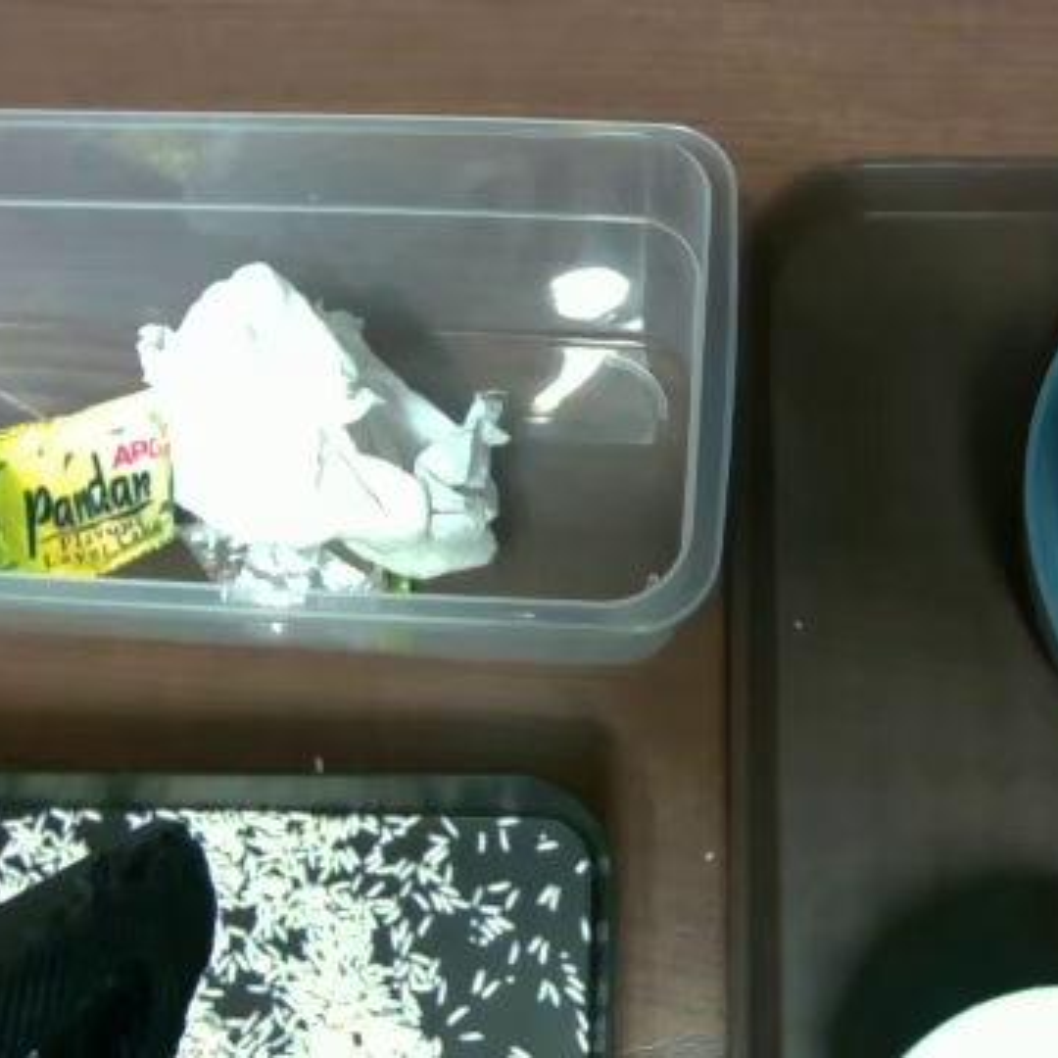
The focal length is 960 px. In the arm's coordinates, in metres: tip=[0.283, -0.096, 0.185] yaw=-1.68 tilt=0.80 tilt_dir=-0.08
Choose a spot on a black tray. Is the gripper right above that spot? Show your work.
Black tray: pixel (515, 827)
Where the gripper would land: (650, 868)
Offset right in the picture: about -0.039 m
Offset up in the picture: about 0.011 m
Picture right, in the arm's axes = (cos(yaw), sin(yaw)) = (cos(-1.68), sin(-1.68)) = (-0.109, -0.994)
Picture up, in the arm's axes = (-sin(yaw), cos(yaw)) = (0.994, -0.109)
Move = offset right * picture right + offset up * picture up = -0.039 * (-0.109, -0.994) + 0.011 * (0.994, -0.109) = (0.015, 0.038) m
Goal = tip + move = (0.283, -0.096) + (0.015, 0.038) = (0.298, -0.058) m
Distance to move = sqrt(0.015^2 + 0.038^2) = 0.041 m
Lined up (within 0.02 m)? 0.041 >= 0.02, so no
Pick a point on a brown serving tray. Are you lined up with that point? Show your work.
Brown serving tray: pixel (933, 765)
Where the gripper would land: (650, 868)
Offset right in the picture: about 0.083 m
Offset up in the picture: about 0.028 m
Picture right, in the arm's axes = (cos(yaw), sin(yaw)) = (cos(-1.68), sin(-1.68)) = (-0.109, -0.994)
Picture up, in the arm's axes = (-sin(yaw), cos(yaw)) = (0.994, -0.109)
Move = offset right * picture right + offset up * picture up = 0.083 * (-0.109, -0.994) + 0.028 * (0.994, -0.109) = (0.019, -0.086) m
Goal = tip + move = (0.283, -0.096) + (0.019, -0.086) = (0.302, -0.182) m
Distance to move = sqrt(0.019^2 + (-0.086)^2) = 0.088 m
Lined up (within 0.02 m)? 0.088 >= 0.02, so no
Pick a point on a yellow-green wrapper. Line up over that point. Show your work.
Yellow-green wrapper: pixel (63, 480)
Where the gripper would land: (650, 868)
Offset right in the picture: about -0.191 m
Offset up in the picture: about 0.116 m
Picture right, in the arm's axes = (cos(yaw), sin(yaw)) = (cos(-1.68), sin(-1.68)) = (-0.109, -0.994)
Picture up, in the arm's axes = (-sin(yaw), cos(yaw)) = (0.994, -0.109)
Move = offset right * picture right + offset up * picture up = -0.191 * (-0.109, -0.994) + 0.116 * (0.994, -0.109) = (0.136, 0.177) m
Goal = tip + move = (0.283, -0.096) + (0.136, 0.177) = (0.419, 0.081) m
Distance to move = sqrt(0.136^2 + 0.177^2) = 0.223 m
Lined up to begin with (within 0.02 m)? 0.223 >= 0.02, so no
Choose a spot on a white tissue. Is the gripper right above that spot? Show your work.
White tissue: pixel (324, 459)
Where the gripper would land: (650, 868)
Offset right in the picture: about -0.086 m
Offset up in the picture: about 0.101 m
Picture right, in the arm's axes = (cos(yaw), sin(yaw)) = (cos(-1.68), sin(-1.68)) = (-0.109, -0.994)
Picture up, in the arm's axes = (-sin(yaw), cos(yaw)) = (0.994, -0.109)
Move = offset right * picture right + offset up * picture up = -0.086 * (-0.109, -0.994) + 0.101 * (0.994, -0.109) = (0.110, 0.074) m
Goal = tip + move = (0.283, -0.096) + (0.110, 0.074) = (0.393, -0.022) m
Distance to move = sqrt(0.110^2 + 0.074^2) = 0.133 m
Lined up (within 0.02 m)? 0.133 >= 0.02, so no
